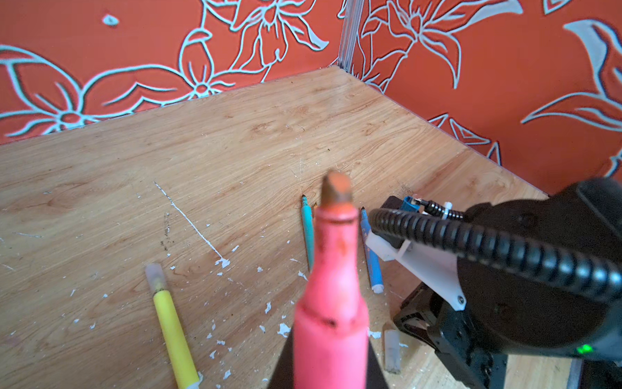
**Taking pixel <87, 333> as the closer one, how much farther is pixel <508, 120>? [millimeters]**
268

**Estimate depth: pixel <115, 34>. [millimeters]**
413

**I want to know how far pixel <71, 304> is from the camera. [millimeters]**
256

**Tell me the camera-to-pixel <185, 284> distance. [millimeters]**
278

